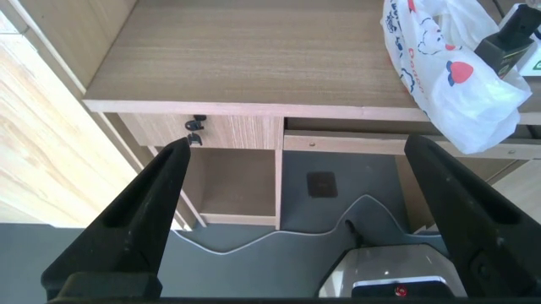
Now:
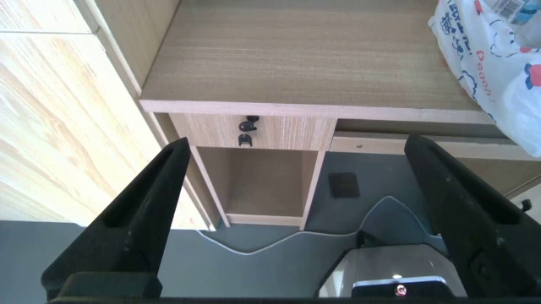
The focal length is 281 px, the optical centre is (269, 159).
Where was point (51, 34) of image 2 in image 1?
out of view
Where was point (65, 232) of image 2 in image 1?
[42, 233]
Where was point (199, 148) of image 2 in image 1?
[157, 147]
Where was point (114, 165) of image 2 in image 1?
[74, 165]
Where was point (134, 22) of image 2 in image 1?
[76, 23]
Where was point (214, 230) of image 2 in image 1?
[190, 230]
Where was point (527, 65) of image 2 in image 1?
[449, 62]
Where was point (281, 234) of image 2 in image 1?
[257, 233]
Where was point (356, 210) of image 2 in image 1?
[332, 209]
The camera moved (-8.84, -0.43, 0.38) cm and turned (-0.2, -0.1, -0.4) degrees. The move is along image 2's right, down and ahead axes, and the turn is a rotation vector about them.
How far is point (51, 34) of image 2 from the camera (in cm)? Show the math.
Match in image 1: out of view, so can't triangulate
Depth ≈ 34.3 cm
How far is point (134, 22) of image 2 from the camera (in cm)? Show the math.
Match in image 1: (76, 23)
Lens distortion: small
Corrected for the turn = (76, 23) rotated by (0.2, 0.1, 0.4) degrees = (77, 21)
Parallax in x = 77 - 134 = -57 px
Pixels from centre = 77 - 269 = -192 px
Depth = (focal length * move right - pixels from centre * move ahead) / parallax = (281 * (-8.84) - (-192) * 0.38) / (-57) = (-2484.04 - (-72.96)) / (-57) = -2411.08 / (-57) = 42.3 cm
